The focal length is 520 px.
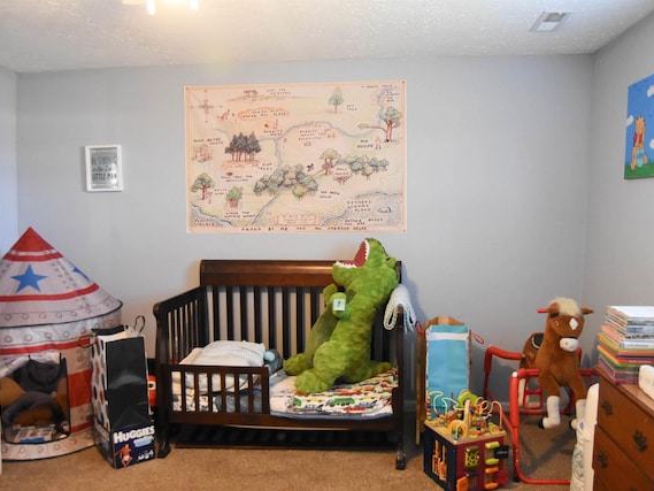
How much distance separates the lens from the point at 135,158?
326 centimetres

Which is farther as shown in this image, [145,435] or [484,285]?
[484,285]

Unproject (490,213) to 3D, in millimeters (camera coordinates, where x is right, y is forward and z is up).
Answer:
(967, 3064, 191)

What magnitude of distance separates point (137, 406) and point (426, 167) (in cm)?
204

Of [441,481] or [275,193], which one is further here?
[275,193]

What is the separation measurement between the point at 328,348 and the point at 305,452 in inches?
20.7

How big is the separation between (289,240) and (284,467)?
51.0 inches

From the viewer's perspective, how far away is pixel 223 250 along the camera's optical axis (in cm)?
324

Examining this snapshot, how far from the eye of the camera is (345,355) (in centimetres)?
267

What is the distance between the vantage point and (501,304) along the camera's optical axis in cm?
310

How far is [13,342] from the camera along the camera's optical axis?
260 centimetres

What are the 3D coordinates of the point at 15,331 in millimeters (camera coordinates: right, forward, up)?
(-1548, 2601, -429)

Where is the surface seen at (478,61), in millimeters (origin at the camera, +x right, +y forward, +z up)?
(883, 3009, 1069)

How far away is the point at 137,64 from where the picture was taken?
3.18 metres

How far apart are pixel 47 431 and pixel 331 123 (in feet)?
7.41

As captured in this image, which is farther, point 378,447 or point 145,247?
point 145,247

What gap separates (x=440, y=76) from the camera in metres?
3.03

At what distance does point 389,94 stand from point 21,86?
91.6 inches

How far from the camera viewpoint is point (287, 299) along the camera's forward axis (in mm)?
3142

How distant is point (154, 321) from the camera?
11.0ft

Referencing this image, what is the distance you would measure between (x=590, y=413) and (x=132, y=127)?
114 inches
